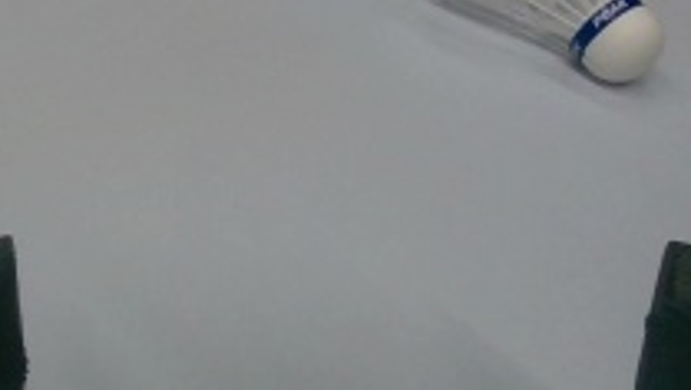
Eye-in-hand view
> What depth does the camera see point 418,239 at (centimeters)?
19.8
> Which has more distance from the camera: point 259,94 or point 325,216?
point 259,94
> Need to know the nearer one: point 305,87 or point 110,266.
point 110,266
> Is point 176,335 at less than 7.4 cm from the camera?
No.
